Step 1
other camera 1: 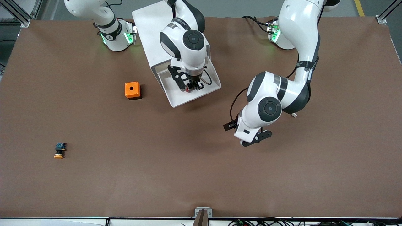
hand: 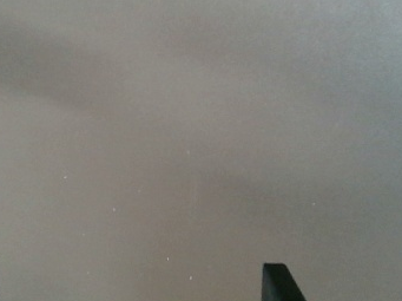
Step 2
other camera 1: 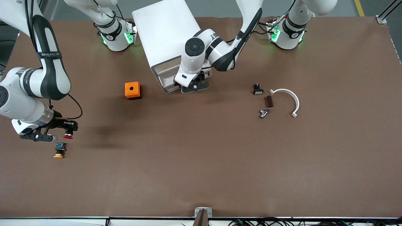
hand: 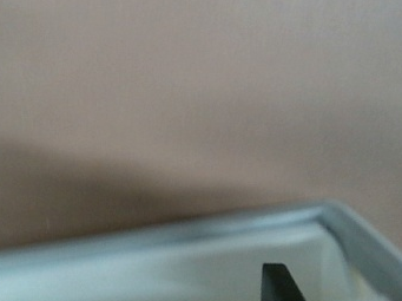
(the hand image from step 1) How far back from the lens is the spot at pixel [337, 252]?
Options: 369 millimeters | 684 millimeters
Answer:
369 millimeters
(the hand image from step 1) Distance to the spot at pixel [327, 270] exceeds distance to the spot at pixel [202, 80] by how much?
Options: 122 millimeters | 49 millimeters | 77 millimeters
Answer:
77 millimeters
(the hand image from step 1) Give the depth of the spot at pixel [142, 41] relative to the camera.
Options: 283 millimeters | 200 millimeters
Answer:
283 millimeters
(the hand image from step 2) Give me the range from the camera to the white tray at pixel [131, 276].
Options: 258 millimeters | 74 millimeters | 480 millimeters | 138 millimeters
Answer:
258 millimeters
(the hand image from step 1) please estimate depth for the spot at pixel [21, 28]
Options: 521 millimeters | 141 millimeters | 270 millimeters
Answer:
270 millimeters
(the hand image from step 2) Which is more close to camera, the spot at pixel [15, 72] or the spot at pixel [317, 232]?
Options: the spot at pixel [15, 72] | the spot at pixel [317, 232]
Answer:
the spot at pixel [15, 72]
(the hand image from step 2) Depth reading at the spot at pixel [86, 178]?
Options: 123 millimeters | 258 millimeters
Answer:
258 millimeters
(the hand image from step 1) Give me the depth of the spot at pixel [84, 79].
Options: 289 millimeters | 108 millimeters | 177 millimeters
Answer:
289 millimeters
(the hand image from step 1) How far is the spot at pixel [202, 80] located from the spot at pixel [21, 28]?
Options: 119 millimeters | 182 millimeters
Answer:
119 millimeters
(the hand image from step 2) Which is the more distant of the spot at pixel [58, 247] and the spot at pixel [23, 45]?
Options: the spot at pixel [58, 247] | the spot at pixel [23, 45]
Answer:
the spot at pixel [58, 247]
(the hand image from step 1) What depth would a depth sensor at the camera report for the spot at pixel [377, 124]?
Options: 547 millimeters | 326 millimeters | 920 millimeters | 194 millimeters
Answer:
326 millimeters
